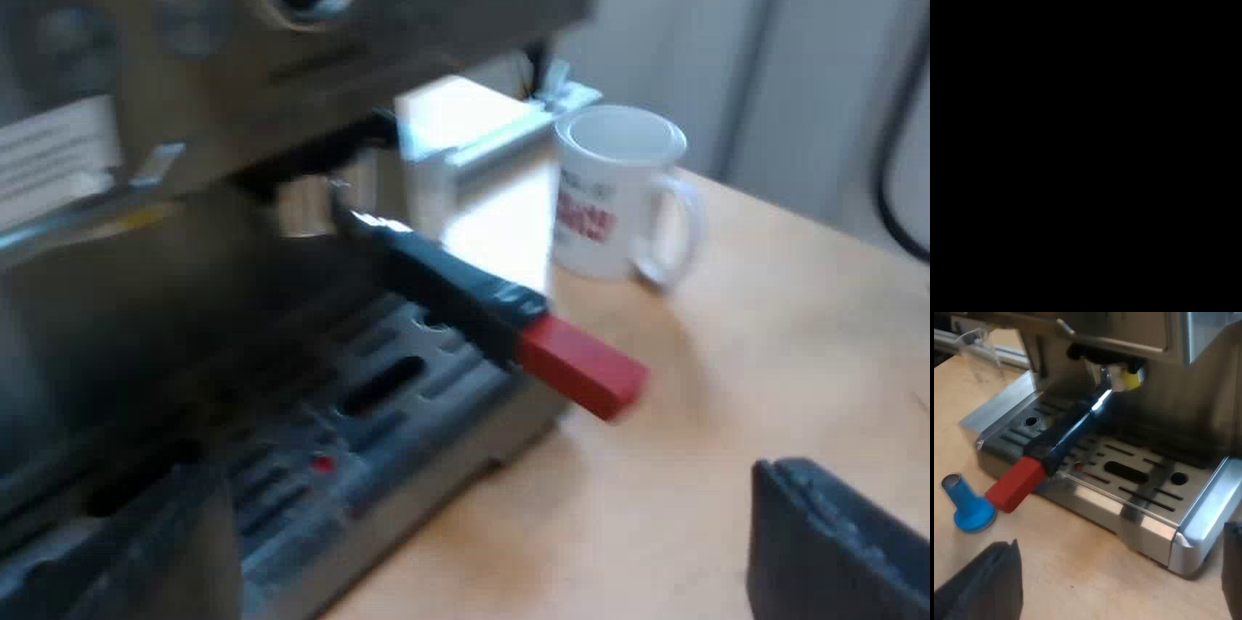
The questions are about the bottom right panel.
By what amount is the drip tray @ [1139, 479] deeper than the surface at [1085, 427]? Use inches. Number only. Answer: 3.2
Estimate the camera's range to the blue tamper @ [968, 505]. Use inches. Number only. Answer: 18.3
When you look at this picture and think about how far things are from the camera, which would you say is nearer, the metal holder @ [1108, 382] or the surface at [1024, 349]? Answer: metal holder @ [1108, 382]
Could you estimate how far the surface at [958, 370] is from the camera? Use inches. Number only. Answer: 31.0
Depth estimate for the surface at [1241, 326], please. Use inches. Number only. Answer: 12.7
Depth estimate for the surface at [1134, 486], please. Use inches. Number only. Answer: 15.9
